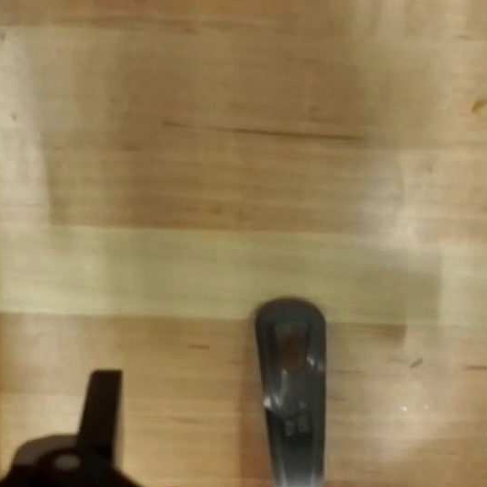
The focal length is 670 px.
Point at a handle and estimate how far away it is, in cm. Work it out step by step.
Location: (294, 413)
Endpoints: (266, 424), (324, 424)
Apparent size = 324 - 266 = 58 px
Actual size ≈ 1.7 cm
Distance from the camera = focal length * actual size / apparent size = 670 * 1.7 / 58 = 19.6 cm
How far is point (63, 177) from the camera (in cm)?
18.7
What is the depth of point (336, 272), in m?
0.195
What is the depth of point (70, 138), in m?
0.184
